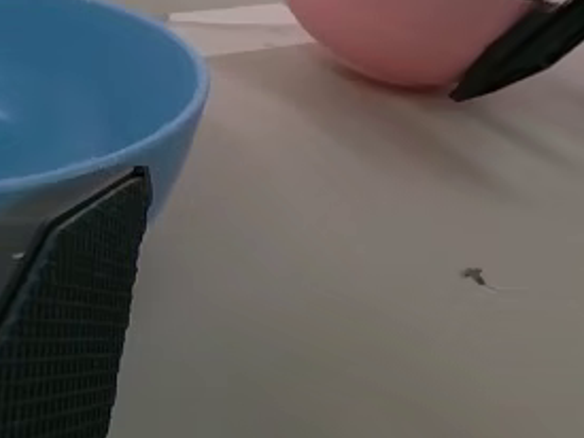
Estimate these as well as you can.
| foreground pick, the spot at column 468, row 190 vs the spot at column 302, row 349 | the spot at column 302, row 349 |
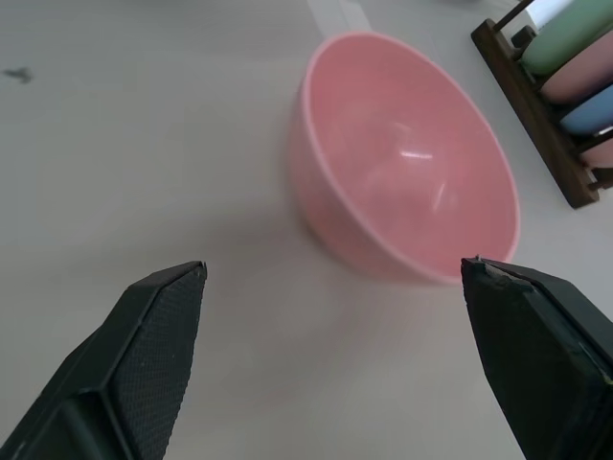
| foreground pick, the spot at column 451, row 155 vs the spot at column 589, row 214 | the spot at column 451, row 155 |
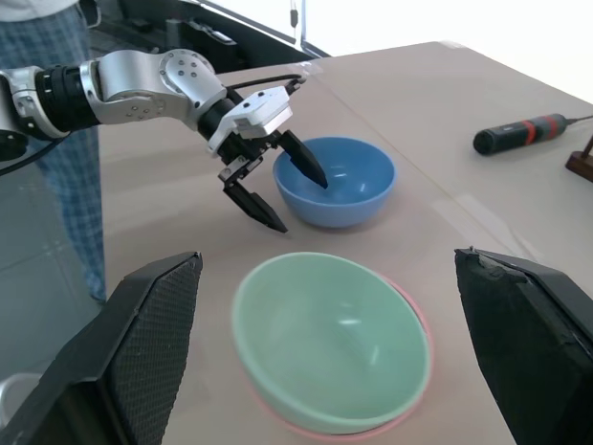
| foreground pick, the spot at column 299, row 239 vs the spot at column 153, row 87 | the spot at column 153, row 87 |
